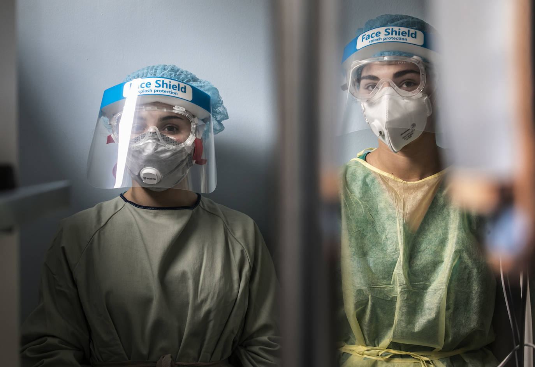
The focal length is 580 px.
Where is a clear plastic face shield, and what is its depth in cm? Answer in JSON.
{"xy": [153, 137], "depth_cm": 107.4}
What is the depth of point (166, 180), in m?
1.10
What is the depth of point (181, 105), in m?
1.12
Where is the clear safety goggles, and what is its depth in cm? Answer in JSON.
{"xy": [157, 125], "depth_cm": 109.4}
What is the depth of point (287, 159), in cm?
49.4
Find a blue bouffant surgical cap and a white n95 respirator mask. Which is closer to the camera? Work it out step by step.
Blue bouffant surgical cap: pixel (190, 81), depth: about 118.9 cm
White n95 respirator mask: pixel (397, 117), depth: about 100.2 cm
Comparison: 100.2 < 118.9
Closer to the camera: white n95 respirator mask
